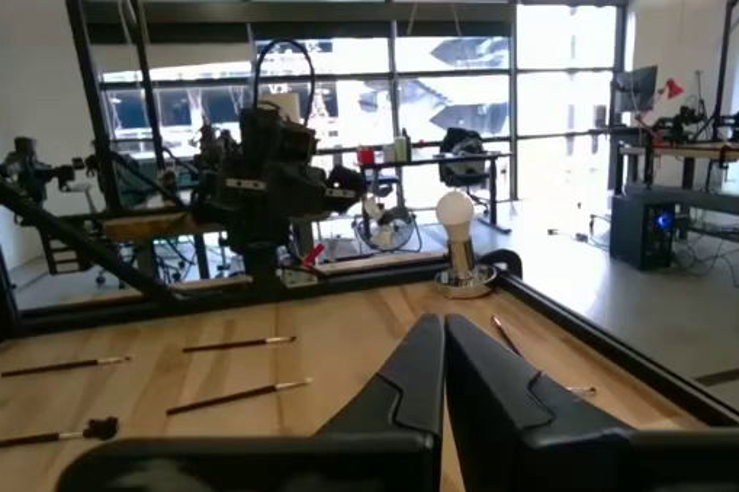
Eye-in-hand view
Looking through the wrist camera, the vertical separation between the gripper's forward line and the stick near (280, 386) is 0.24 m down.
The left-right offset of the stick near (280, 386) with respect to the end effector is 0.14 m left.
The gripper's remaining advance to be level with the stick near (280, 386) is 0.32 m.
